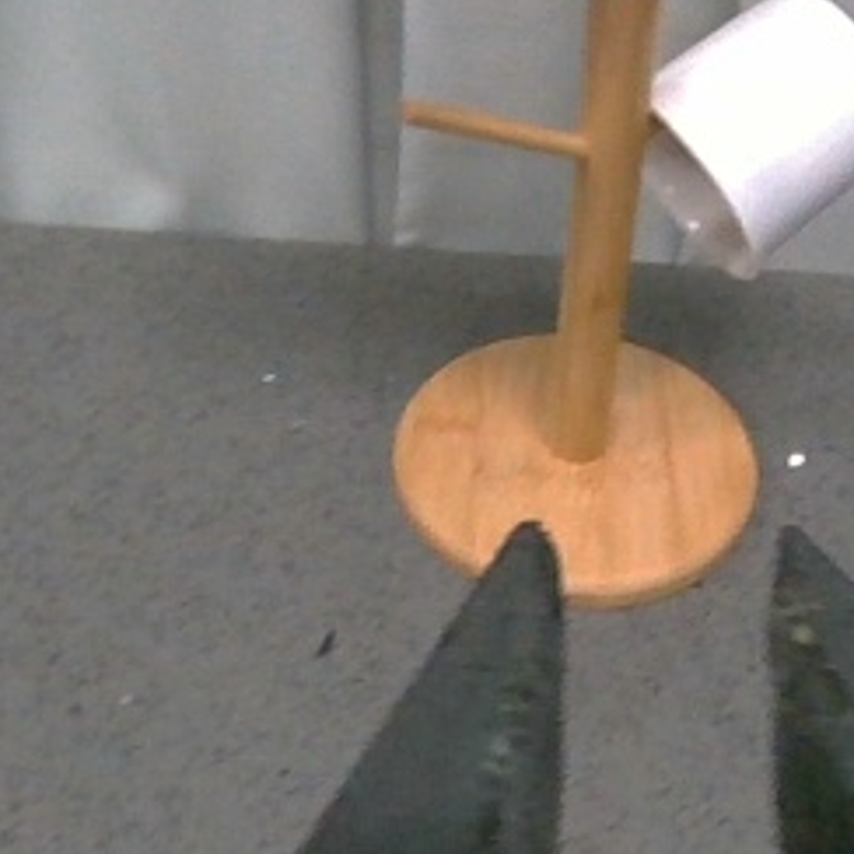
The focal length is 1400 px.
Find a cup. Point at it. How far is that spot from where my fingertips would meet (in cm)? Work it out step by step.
Where the fingertips would meet: pixel (658, 573), depth ≈ 10.2 cm
Cup: pixel (778, 106), depth ≈ 41.7 cm
Ahead = object depth - fingertip depth = 41.7 - 10.2 = 31.5 cm
Right of the fingertips ≈ 6.8 cm
Down from the fingertips ≈ -8.2 cm
Straight-line distance = sqrt(ahead^2 + right^2 + down^2) = sqrt(31.5^2 + 6.8^2 + (-8.2)^2) = 33.3 cm
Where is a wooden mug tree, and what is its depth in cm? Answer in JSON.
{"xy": [568, 428], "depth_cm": 48.8}
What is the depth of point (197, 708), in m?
0.42
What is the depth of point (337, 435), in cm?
51.8
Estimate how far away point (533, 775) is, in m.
0.08
